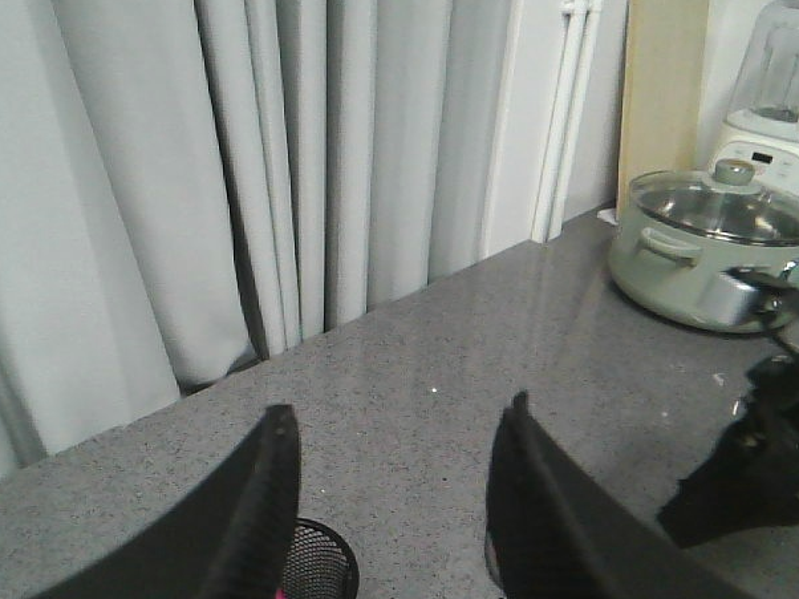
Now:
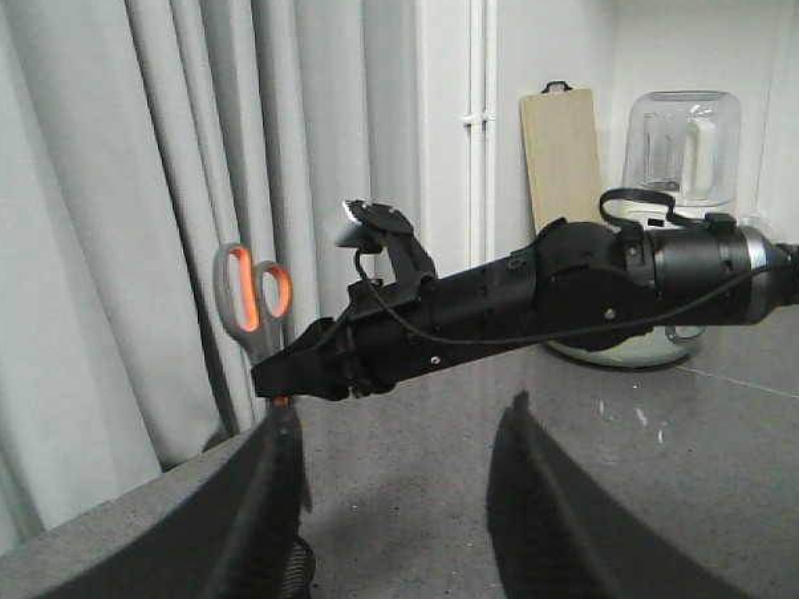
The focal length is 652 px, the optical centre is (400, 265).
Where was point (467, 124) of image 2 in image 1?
[567, 13]
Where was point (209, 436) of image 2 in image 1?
[235, 356]
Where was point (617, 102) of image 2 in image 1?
[737, 3]
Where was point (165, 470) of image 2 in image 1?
[183, 394]
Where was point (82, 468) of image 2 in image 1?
[90, 392]
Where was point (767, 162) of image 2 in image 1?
out of view
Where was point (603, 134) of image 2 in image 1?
[712, 41]
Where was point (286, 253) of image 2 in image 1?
[338, 157]
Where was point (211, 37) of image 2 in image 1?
out of view
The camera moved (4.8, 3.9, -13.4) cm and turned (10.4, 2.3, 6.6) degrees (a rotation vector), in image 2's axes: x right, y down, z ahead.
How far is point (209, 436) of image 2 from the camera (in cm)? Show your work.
Same point in image 1: (235, 356)
Lens distortion: small
Without the rotation = (235, 356) rotated by (-10.4, -2.3, -6.6) degrees = (218, 504)
Disparity in y = 504 - 436 = 68 px
Pixels from centre = 504 - 265 = 239 px
Depth = (focal length * move down - pixels from centre * move ahead) / disparity = (652 * 3.9 - 239 * (-13.4)) / 68 = (2542.8 - (-3202.6)) / 68 = 5745.4 / 68 = 84.5 cm
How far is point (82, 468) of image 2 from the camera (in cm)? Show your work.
Same point in image 1: (90, 392)
Lens distortion: small
Without the rotation = (90, 392) rotated by (-10.4, -2.3, -6.6) degrees = (63, 565)
Disparity in y = 565 - 468 = 97 px
Pixels from centre = 565 - 265 = 300 px
Depth = (focal length * move down - pixels from centre * move ahead) / disparity = (652 * 3.9 - 300 * (-13.4)) / 97 = (2542.8 - (-4020)) / 97 = 6562.8 / 97 = 67.7 cm
